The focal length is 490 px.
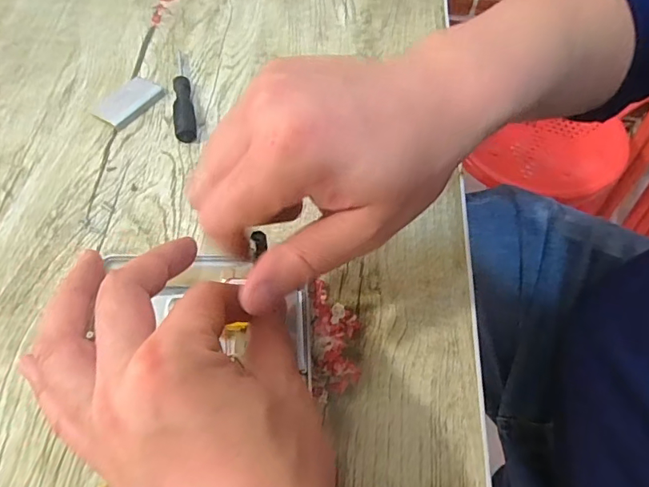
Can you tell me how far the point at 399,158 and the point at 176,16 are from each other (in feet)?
1.127

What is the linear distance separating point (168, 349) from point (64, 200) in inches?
8.42

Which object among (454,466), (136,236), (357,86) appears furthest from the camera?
(136,236)

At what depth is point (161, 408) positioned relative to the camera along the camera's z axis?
0.542 feet

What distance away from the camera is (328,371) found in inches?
10.87

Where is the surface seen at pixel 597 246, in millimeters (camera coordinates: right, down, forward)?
(247, 3, 438)

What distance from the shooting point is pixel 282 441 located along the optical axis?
172 millimetres

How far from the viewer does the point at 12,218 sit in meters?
0.328

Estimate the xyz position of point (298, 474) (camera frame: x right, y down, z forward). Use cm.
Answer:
(-0.9, 8.0, 16.9)

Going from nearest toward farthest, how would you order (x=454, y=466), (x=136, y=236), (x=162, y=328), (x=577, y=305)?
(x=162, y=328) → (x=454, y=466) → (x=136, y=236) → (x=577, y=305)

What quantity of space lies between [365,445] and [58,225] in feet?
0.794

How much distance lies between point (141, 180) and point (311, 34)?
203 mm

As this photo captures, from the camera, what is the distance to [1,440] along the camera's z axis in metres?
0.256

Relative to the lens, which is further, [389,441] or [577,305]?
[577,305]

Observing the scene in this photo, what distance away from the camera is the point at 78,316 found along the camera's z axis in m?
0.216

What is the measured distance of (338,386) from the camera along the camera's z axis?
27.1 cm

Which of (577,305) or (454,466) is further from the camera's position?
(577,305)

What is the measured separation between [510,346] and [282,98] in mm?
347

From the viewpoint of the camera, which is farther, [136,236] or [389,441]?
[136,236]

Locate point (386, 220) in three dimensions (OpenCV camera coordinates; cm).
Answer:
(2.6, -1.0, 20.6)

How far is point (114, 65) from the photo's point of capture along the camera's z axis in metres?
0.411

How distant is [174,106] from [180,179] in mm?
70

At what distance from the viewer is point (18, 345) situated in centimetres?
28.2
